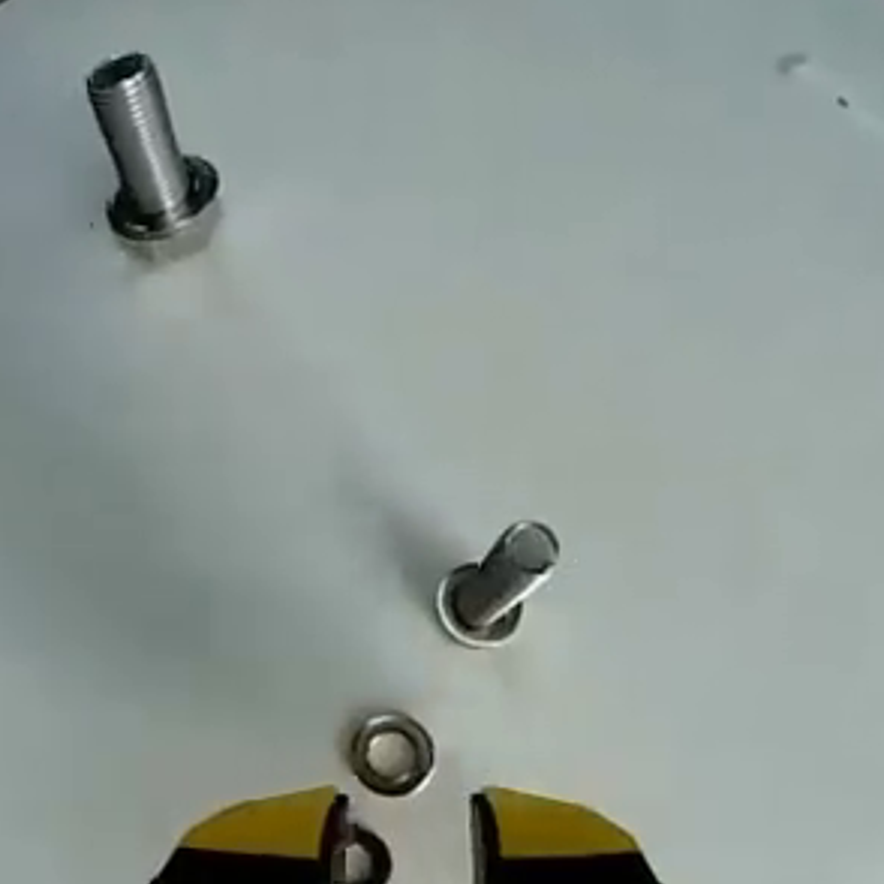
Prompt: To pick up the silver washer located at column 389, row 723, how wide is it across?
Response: 1.9 cm

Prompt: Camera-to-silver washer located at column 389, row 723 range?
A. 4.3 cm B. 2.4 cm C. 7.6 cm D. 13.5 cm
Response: D

